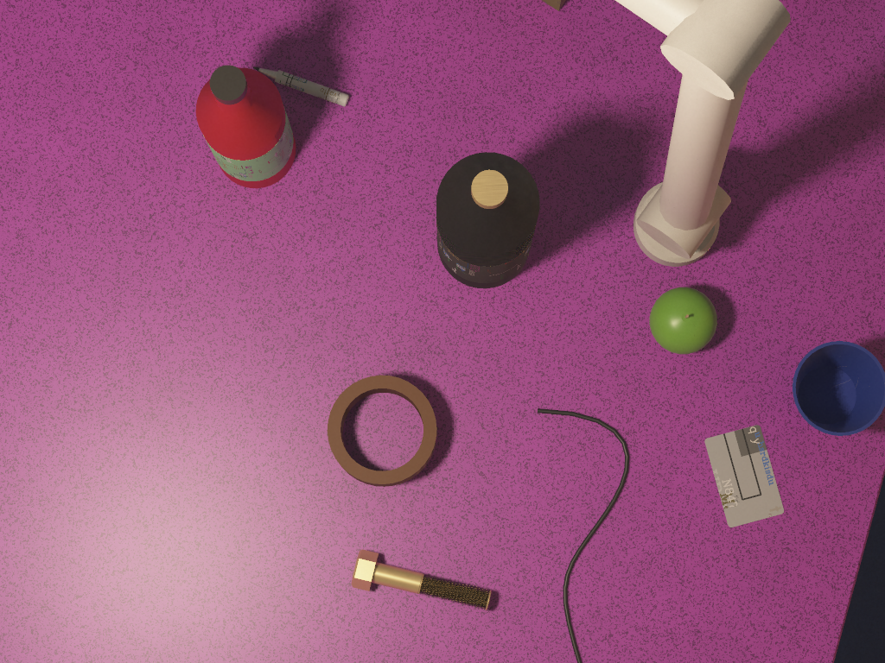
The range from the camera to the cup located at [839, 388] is 2.31 metres.
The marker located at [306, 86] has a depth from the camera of 2.33 metres.
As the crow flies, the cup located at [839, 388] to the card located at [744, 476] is 0.12 metres.
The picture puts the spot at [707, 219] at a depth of 2.22 metres.
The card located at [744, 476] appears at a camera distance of 2.30 metres.
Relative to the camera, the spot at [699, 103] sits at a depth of 1.74 metres.
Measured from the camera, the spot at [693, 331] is 2.26 metres away.
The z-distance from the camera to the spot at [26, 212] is 2.33 metres.
